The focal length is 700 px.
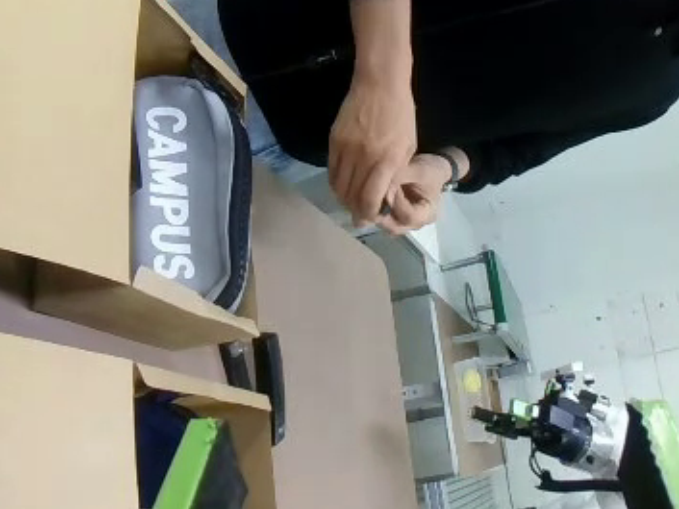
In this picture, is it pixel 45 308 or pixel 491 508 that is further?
pixel 491 508

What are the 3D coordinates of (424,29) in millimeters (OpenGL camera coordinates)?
(93, 256, -761)

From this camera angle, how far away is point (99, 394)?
37.3cm

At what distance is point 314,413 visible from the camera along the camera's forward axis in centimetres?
85.7

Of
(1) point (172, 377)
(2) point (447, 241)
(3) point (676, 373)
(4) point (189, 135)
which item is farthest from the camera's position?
(3) point (676, 373)

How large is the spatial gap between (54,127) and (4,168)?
1.80 inches

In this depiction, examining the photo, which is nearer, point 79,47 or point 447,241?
point 79,47

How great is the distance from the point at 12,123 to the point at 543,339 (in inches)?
131.32

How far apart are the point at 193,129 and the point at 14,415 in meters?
0.29

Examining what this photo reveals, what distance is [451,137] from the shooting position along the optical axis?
2.898 feet

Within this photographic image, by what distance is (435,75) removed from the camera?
2.628 ft

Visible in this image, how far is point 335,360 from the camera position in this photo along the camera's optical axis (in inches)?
37.74

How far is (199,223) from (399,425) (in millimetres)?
740

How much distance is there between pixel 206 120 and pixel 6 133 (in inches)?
8.39

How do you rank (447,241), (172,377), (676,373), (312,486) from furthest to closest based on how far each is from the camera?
(676,373)
(447,241)
(312,486)
(172,377)

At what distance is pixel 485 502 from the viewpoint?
2.41m

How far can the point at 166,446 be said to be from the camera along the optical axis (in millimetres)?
444

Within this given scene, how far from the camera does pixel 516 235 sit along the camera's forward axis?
12.039 feet

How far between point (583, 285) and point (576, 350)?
0.35 metres

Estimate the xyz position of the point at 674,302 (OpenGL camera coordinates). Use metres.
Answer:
(1.694, -0.254, -3.263)

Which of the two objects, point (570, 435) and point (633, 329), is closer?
point (570, 435)

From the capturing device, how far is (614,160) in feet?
11.19

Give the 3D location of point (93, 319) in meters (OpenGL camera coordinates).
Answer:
(-0.177, -0.047, -0.478)
